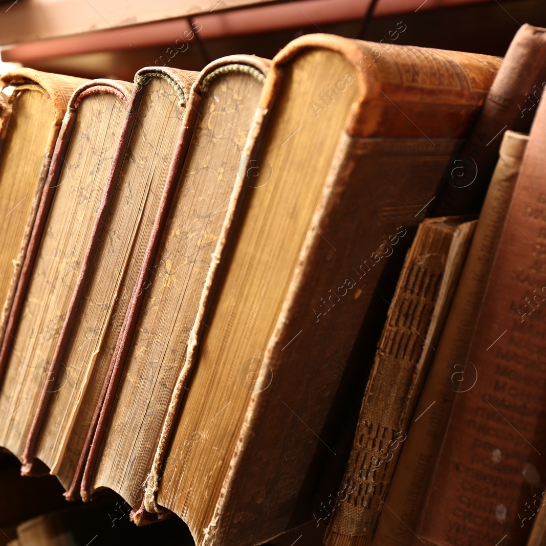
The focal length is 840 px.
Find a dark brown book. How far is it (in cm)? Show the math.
Pixel: (170, 278)
Opposite edges: (108, 484), (239, 56)
Size in pixels = sqrt((239 - 108)^2 + (484 - 56)^2) = 448 px
Real size ≈ 14.5 cm
Distance = focal length * real size / size in pixels = 840 * 14.5 / 448 = 27.2 cm
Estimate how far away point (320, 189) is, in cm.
23.3
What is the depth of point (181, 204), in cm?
27.0
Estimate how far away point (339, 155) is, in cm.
22.5
